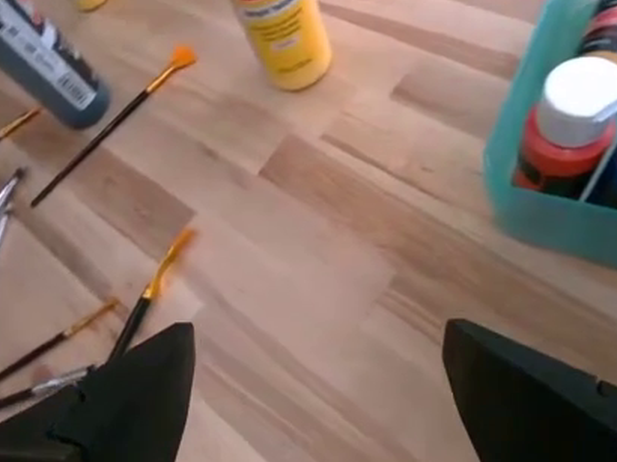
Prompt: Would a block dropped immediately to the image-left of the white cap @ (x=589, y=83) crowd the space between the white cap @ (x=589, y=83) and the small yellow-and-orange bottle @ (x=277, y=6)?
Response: yes

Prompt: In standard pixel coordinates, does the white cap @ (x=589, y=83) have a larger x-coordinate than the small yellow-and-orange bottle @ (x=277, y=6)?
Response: yes

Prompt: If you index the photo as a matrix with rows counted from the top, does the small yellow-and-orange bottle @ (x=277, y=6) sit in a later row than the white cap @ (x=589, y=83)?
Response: no

